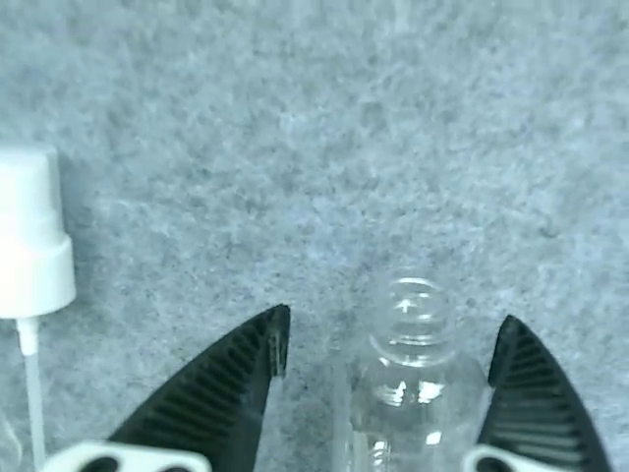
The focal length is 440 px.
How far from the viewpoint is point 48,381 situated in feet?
0.454

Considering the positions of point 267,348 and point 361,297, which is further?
point 361,297

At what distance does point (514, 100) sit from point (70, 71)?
11.2 centimetres

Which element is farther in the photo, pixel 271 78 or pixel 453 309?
pixel 453 309

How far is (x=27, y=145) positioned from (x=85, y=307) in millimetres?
47

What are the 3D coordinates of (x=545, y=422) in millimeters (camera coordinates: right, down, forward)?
(41, 35, 83)

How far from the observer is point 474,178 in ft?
0.396

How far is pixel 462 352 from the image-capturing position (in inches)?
5.17

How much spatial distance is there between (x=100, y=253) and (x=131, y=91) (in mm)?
45

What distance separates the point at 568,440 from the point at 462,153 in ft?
0.232

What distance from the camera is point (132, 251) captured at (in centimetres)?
12.5

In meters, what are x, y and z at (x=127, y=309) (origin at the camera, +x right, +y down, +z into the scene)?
(-0.058, 0.021, 0.131)

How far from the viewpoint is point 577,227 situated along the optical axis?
127 millimetres

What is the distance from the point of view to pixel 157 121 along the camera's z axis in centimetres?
11.4

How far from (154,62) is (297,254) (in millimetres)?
61

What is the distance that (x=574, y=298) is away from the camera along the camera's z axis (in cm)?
13.4

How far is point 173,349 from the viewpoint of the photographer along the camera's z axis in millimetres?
136

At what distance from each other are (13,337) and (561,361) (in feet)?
0.556

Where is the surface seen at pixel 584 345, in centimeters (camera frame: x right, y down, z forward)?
(8.1, 3.4, 14.0)

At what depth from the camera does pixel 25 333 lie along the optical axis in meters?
0.120
